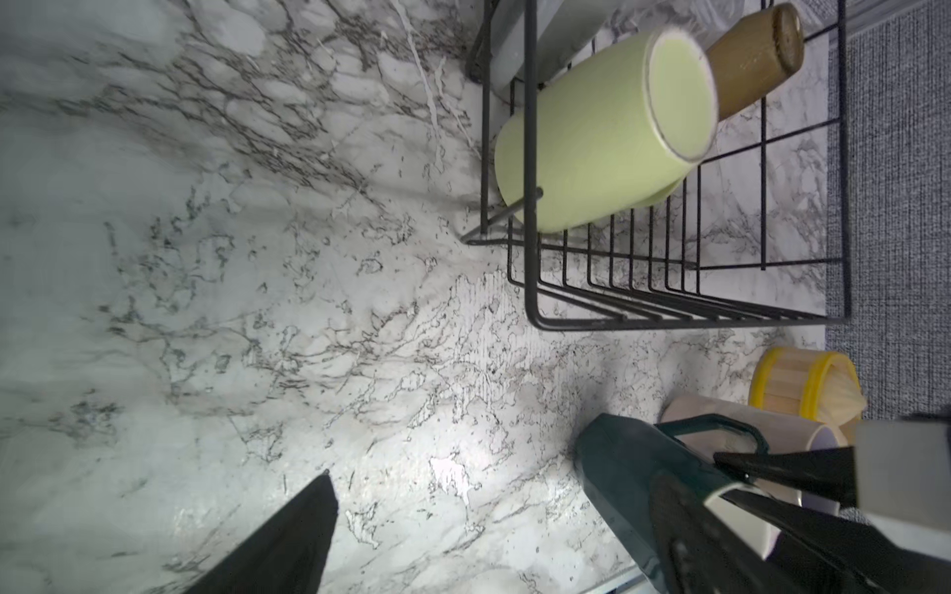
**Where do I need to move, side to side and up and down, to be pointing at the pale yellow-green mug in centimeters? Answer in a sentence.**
To center the pale yellow-green mug on the tool axis, the gripper moves 6.2 cm to the right and 9.3 cm up.

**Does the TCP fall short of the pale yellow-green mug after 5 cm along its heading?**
Yes.

